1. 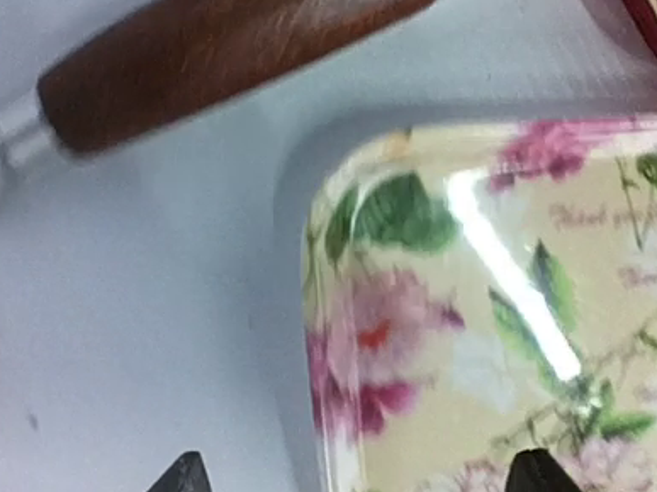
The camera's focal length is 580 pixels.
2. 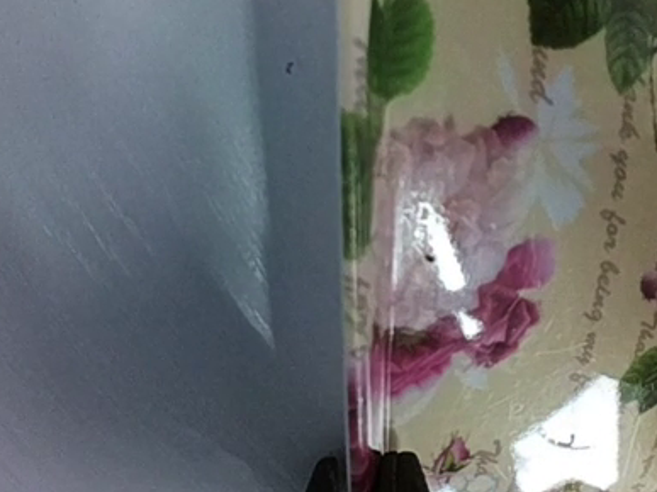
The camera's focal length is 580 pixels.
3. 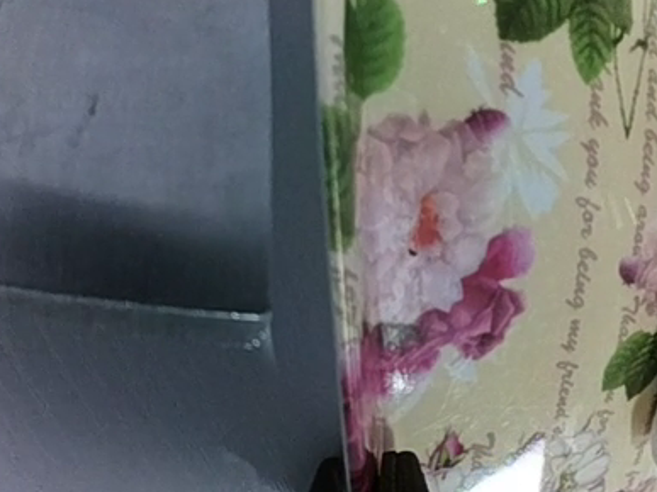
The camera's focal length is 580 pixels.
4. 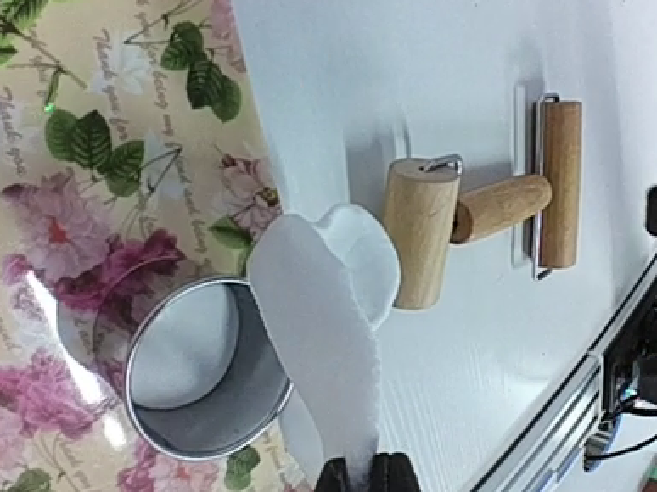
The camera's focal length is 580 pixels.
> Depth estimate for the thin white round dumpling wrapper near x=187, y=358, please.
That's 20.3 cm.
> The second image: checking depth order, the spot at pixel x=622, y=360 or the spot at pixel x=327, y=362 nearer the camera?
Going with the spot at pixel x=327, y=362.
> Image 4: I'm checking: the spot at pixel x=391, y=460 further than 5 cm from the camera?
Yep
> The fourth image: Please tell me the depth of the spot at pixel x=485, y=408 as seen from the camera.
Looks like 36.3 cm.
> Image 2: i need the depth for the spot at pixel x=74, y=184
I'd say 6.7 cm.
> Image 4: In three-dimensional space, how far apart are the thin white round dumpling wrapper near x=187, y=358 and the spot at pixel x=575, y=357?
About 36.1 cm.
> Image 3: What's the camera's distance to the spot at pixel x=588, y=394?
Roughly 11.3 cm.
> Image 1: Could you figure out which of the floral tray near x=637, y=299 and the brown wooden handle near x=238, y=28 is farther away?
Farther: the floral tray
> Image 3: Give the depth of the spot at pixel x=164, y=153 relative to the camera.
The depth is 6.9 cm.
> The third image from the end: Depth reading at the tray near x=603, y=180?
The tray near x=603, y=180 sits about 8.9 cm away.
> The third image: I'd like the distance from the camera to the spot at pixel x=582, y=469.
12.3 cm from the camera.
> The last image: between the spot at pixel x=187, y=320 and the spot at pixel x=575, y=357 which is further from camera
Looks like the spot at pixel x=575, y=357.
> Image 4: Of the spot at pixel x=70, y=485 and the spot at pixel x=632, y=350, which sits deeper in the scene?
The spot at pixel x=632, y=350 is farther.
